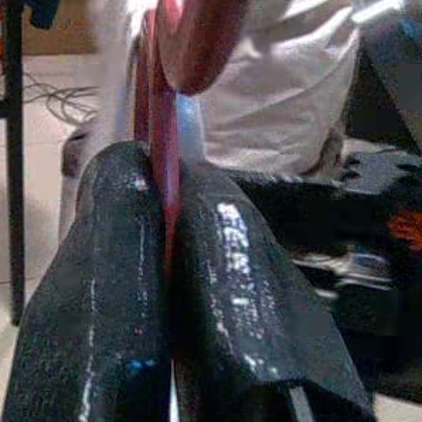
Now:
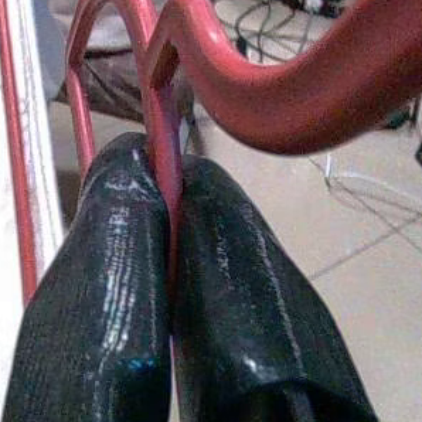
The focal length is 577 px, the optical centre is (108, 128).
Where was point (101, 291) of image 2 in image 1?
on the gripper
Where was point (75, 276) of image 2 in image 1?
on the gripper
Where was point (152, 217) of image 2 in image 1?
on the gripper
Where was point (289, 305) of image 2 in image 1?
on the gripper
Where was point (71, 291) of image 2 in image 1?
on the gripper
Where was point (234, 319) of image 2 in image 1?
on the gripper
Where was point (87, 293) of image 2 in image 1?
on the gripper
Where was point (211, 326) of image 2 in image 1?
on the gripper
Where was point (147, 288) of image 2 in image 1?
on the gripper
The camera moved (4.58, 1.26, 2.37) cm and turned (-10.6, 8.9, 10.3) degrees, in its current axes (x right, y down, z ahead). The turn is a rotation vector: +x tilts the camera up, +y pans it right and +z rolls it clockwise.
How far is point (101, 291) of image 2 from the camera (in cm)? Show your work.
Same point in image 1: it moves with the camera, so can't triangulate
Depth by eye ≈ 6.1 cm
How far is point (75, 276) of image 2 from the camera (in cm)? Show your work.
Same point in image 1: it moves with the camera, so can't triangulate
Depth by eye ≈ 6.4 cm
